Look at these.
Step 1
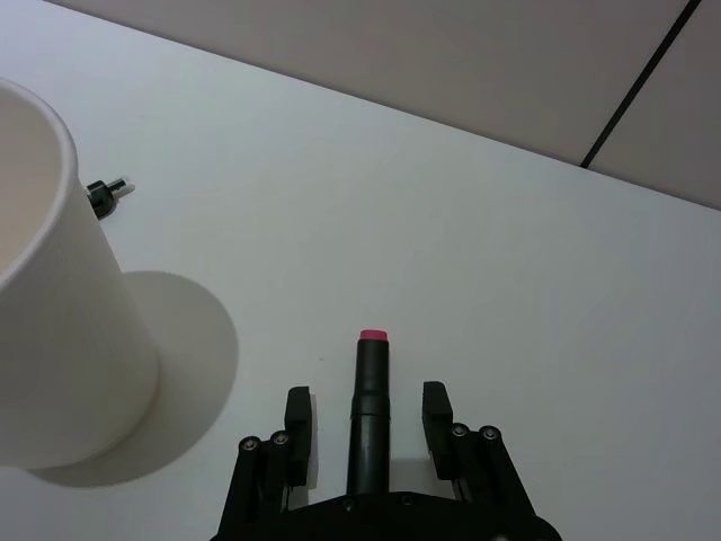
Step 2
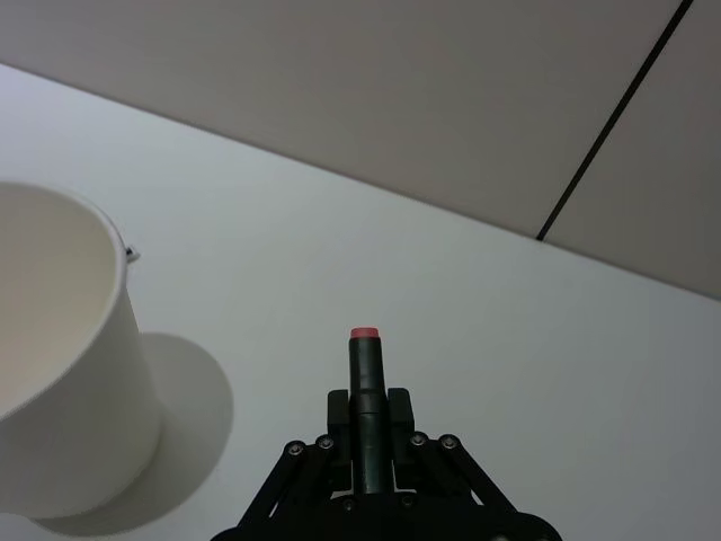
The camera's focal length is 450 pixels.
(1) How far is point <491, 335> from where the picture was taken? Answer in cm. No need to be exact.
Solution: 27 cm
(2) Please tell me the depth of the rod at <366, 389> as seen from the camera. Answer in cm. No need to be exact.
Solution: 16 cm
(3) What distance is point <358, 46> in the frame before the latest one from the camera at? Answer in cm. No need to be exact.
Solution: 27 cm
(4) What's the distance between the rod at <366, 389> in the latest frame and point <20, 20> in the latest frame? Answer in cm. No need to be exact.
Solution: 40 cm
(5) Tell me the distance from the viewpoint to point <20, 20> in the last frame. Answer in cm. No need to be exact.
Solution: 35 cm
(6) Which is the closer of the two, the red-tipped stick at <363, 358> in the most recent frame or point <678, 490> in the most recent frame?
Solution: The red-tipped stick at <363, 358> in the most recent frame
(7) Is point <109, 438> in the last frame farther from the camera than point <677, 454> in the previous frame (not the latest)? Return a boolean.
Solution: False
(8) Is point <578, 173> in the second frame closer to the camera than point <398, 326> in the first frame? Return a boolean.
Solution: False
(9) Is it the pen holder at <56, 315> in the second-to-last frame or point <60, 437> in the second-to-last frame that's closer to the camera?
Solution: The pen holder at <56, 315> in the second-to-last frame
